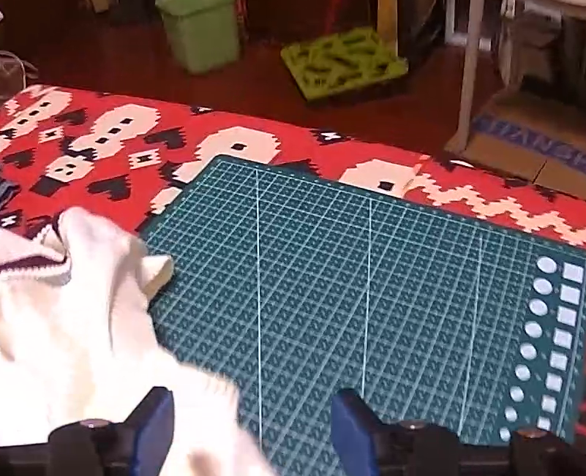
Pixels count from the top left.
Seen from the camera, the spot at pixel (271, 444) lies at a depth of 0.257 meters.
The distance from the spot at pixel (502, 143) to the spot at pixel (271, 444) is 1.167 meters.
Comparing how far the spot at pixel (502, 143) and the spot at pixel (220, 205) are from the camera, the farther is the spot at pixel (502, 143).
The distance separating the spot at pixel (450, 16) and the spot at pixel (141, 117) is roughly 1.448 meters.
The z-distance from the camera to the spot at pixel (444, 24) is 1.654 meters.
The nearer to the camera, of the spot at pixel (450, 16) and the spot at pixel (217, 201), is the spot at pixel (217, 201).
